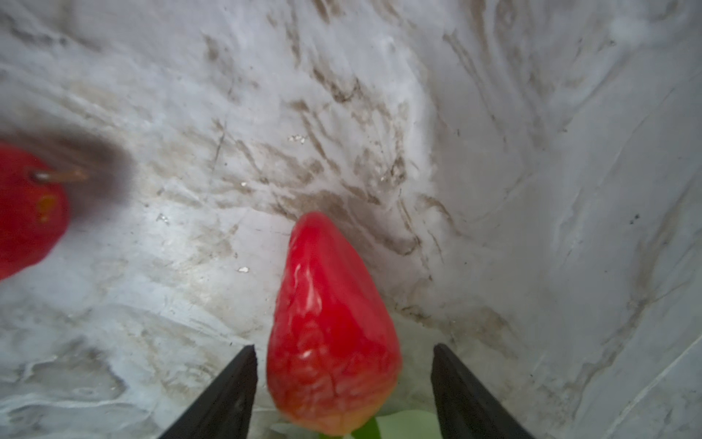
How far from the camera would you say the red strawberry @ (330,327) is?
8 cm
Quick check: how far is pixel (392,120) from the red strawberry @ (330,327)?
8 cm
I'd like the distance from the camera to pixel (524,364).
17 cm
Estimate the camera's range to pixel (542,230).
14 cm
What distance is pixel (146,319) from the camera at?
11 cm
